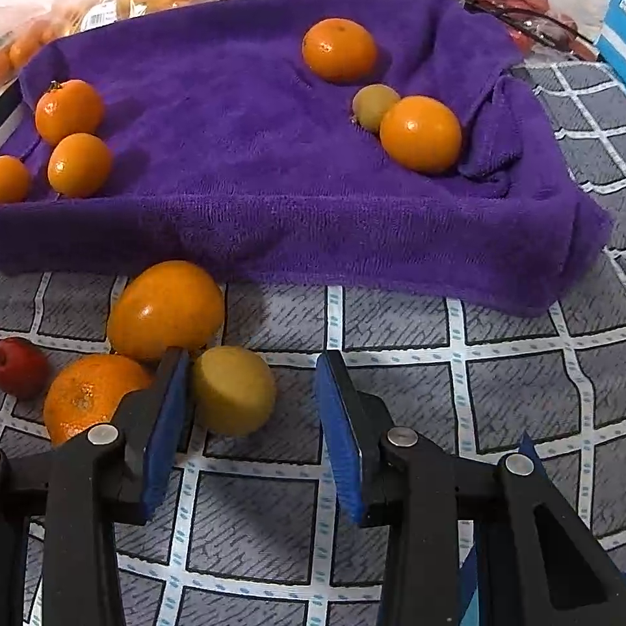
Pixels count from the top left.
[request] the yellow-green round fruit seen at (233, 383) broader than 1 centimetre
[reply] yes
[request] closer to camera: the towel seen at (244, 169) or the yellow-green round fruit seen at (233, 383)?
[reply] the yellow-green round fruit
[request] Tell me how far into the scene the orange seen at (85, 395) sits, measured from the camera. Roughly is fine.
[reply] about 10 centimetres
